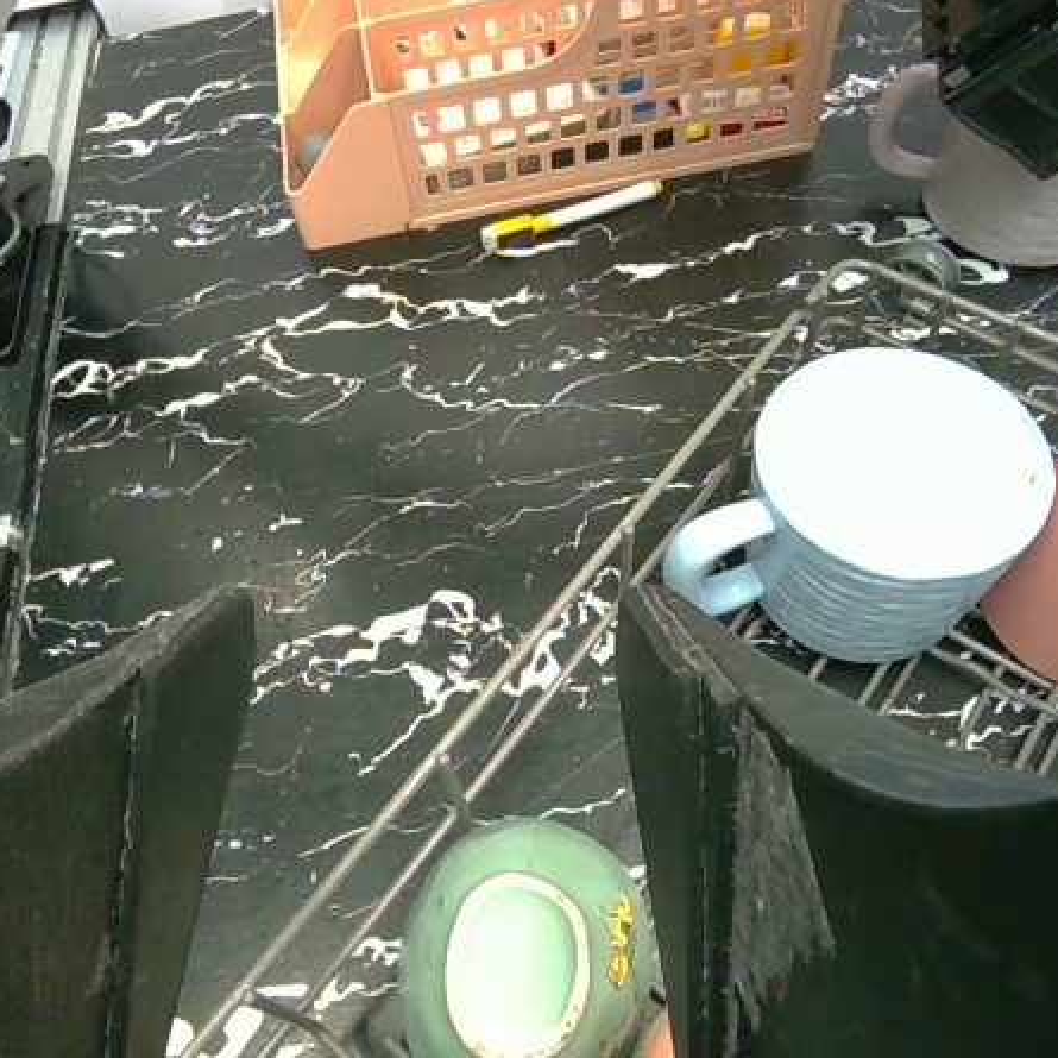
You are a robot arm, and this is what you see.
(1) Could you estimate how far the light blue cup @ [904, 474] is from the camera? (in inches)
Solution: 12.7
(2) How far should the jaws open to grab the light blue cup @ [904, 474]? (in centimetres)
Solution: 9.3
